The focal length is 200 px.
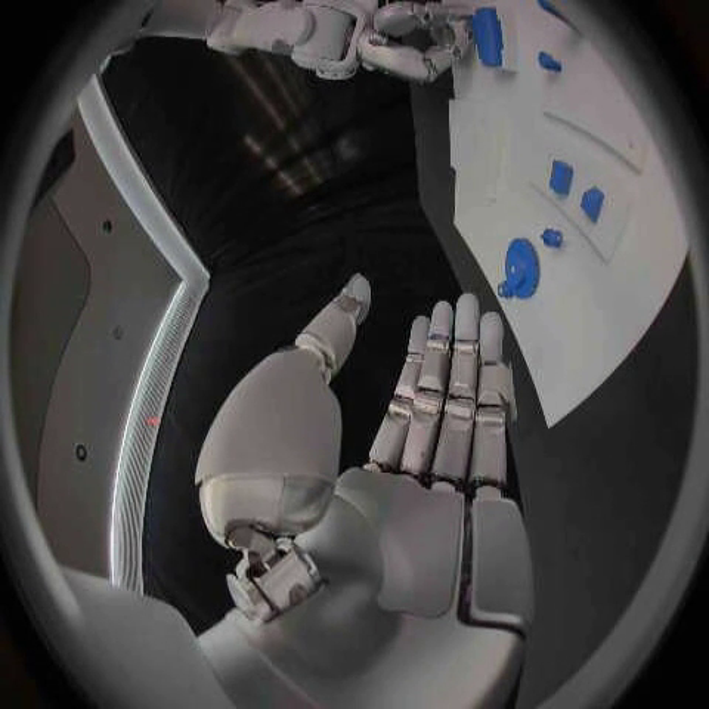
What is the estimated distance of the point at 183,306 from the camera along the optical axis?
136.9cm

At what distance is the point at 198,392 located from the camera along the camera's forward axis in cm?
104.9

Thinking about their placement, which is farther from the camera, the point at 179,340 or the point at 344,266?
the point at 179,340

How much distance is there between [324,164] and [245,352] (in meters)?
0.911

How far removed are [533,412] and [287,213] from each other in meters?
1.416

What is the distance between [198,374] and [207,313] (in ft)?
1.497

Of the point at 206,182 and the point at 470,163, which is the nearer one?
the point at 470,163

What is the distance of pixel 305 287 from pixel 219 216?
36.25 inches

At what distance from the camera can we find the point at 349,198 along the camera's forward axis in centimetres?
103.8

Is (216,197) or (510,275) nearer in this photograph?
(510,275)

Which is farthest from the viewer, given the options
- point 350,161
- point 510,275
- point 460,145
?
point 350,161

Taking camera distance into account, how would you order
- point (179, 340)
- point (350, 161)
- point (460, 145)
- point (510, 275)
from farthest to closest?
1. point (179, 340)
2. point (350, 161)
3. point (460, 145)
4. point (510, 275)

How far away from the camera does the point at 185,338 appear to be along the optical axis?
1.354 metres

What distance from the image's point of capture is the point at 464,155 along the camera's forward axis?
0.228 metres

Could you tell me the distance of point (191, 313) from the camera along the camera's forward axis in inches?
55.44

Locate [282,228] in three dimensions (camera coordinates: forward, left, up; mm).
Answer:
(1237, 519, 704)

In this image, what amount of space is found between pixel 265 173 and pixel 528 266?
1293mm

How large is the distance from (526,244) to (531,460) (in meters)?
0.252

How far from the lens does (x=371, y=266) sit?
0.885m

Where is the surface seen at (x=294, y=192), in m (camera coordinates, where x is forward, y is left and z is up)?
(1.024, 0.377, 0.777)

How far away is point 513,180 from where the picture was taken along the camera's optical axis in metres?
0.152

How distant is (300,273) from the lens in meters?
1.044

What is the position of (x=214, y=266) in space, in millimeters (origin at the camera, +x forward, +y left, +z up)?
(1568, 1361, 675)
